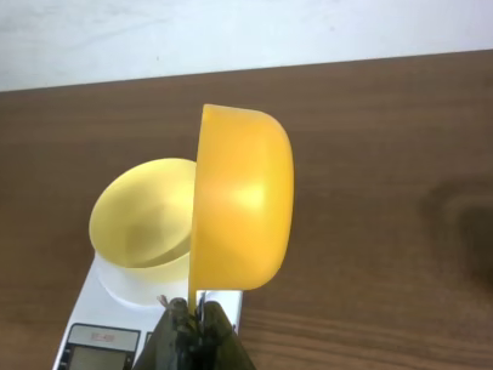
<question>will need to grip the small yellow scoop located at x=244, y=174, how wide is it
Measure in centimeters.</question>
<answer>That'd be about 2.4 cm.</answer>
